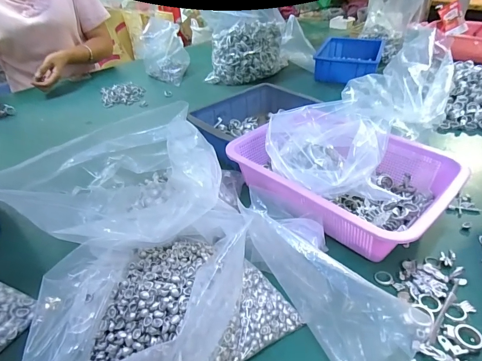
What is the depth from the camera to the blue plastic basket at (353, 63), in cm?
101.4
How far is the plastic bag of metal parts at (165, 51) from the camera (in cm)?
97.7
